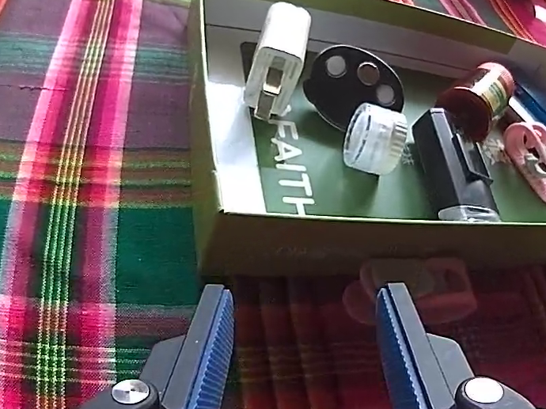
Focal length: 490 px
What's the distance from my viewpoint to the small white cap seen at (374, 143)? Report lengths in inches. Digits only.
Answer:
7.5
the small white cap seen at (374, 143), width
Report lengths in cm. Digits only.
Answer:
2.5
